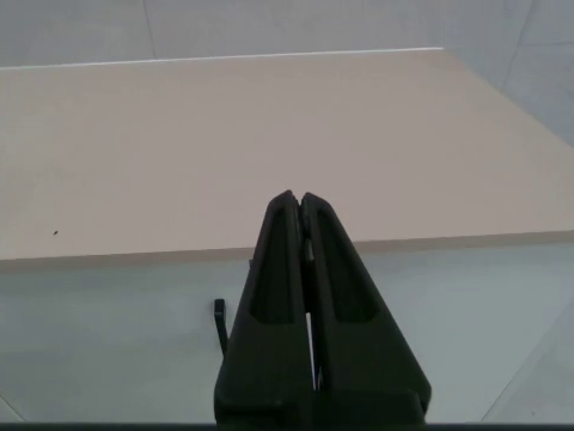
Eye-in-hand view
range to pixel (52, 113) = 58.5 cm.
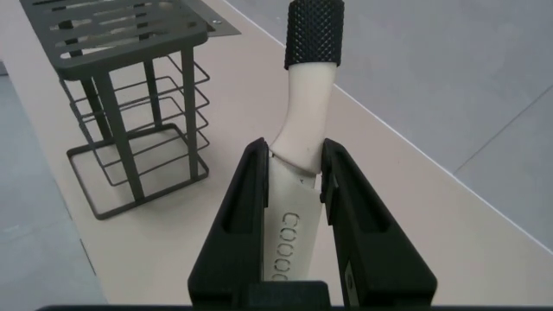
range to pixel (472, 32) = 40.9 cm.
